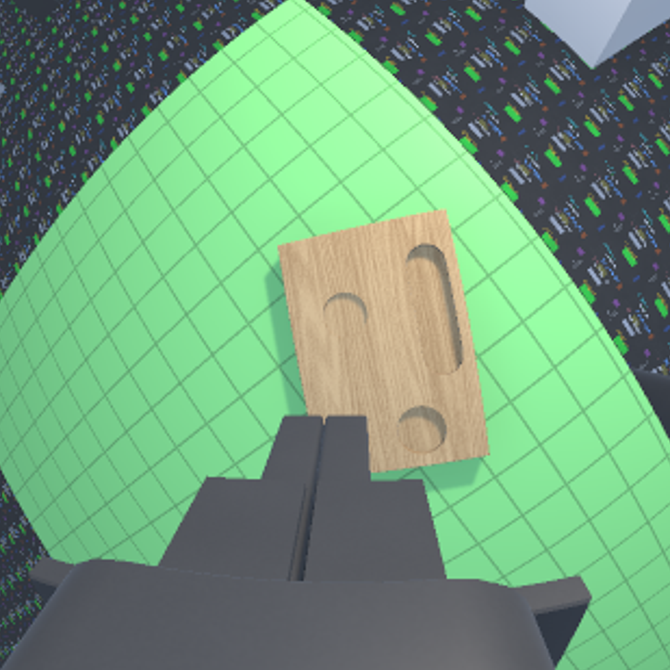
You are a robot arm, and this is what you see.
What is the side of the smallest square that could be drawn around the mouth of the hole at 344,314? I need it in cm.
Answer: 3.3
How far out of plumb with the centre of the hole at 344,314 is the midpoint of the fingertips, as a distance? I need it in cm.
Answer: 4.9
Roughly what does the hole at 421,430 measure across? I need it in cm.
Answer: 3.7
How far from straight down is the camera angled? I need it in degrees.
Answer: 13
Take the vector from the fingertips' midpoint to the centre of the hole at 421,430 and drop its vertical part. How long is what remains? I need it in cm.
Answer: 5.4
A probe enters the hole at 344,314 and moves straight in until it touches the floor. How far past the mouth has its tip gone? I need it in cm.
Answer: 0.4
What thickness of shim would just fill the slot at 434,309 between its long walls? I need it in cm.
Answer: 2.9
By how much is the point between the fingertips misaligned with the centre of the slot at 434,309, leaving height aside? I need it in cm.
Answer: 5.5
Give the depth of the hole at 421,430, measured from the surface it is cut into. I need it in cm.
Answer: 0.7
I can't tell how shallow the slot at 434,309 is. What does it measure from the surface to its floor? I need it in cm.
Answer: 0.8
